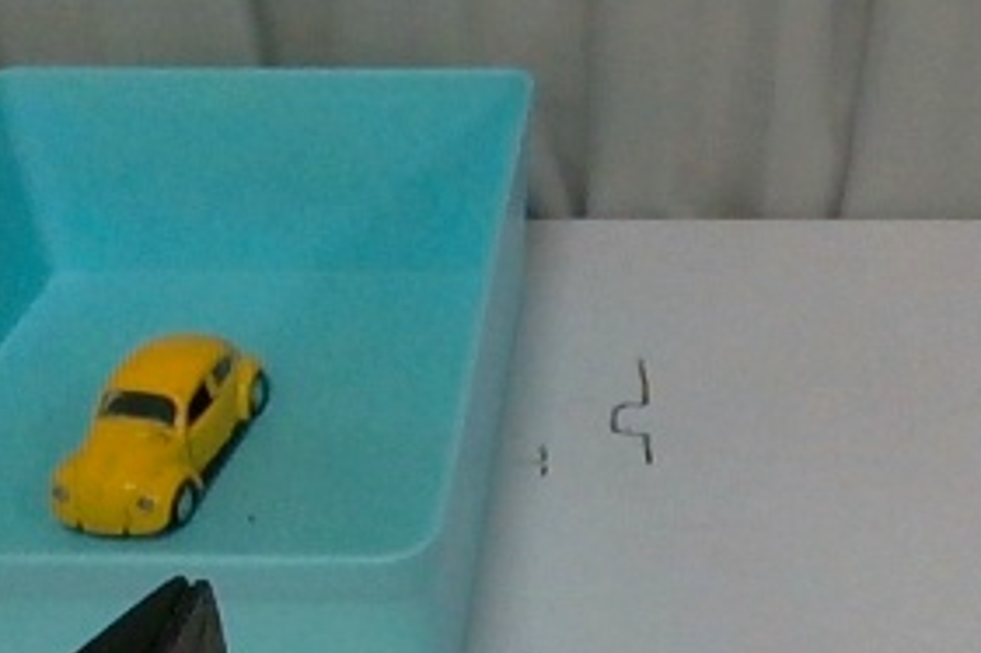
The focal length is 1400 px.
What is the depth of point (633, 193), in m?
0.649
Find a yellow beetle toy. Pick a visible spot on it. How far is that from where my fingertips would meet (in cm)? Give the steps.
Where the fingertips would meet: at (759, 589), depth ≈ 10.2 cm
Yellow beetle toy: at (158, 438), depth ≈ 47.5 cm
Ahead = object depth - fingertip depth = 47.5 - 10.2 = 37.3 cm
Right of the fingertips ≈ -17.2 cm
Down from the fingertips ≈ 2.7 cm
Straight-line distance = √(ahead² + right² + down²) = √(37.3² + (-17.2)² + 2.7²) = 41.2 cm
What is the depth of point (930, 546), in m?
0.488
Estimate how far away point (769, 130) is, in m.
0.633
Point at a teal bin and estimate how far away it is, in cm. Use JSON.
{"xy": [357, 644], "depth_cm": 34.3}
